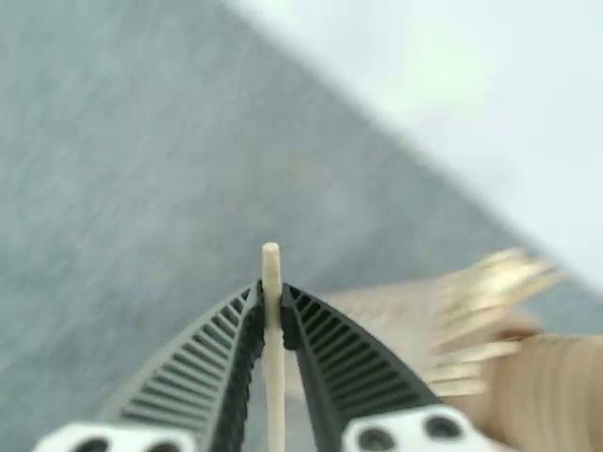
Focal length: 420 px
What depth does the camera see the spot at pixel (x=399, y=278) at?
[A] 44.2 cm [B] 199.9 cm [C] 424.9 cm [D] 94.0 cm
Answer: [A] 44.2 cm
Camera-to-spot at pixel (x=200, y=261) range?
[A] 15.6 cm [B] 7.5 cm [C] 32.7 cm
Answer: [C] 32.7 cm
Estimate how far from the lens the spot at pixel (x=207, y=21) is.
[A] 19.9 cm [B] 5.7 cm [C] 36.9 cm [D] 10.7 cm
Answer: [C] 36.9 cm
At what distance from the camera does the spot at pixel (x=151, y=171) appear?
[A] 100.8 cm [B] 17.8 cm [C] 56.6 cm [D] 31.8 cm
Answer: [D] 31.8 cm
